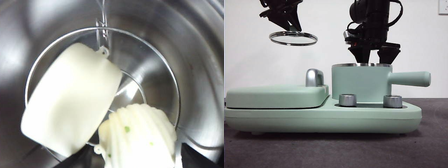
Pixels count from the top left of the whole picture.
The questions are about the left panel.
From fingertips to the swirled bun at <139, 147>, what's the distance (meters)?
0.010

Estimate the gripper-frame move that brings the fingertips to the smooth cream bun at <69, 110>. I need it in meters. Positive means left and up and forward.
[0.035, 0.033, -0.013]

